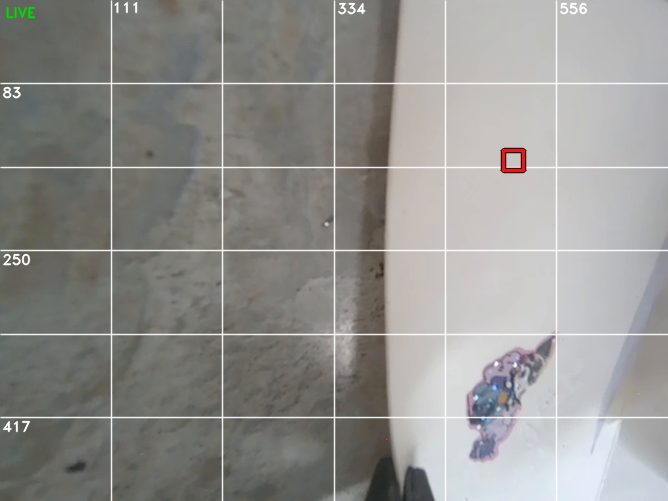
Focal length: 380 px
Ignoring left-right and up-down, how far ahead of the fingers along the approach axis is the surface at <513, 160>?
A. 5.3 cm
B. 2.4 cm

B. 2.4 cm

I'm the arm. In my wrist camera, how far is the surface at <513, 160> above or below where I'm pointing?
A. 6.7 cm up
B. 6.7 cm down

A. 6.7 cm up

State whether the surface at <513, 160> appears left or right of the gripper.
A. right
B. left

A. right

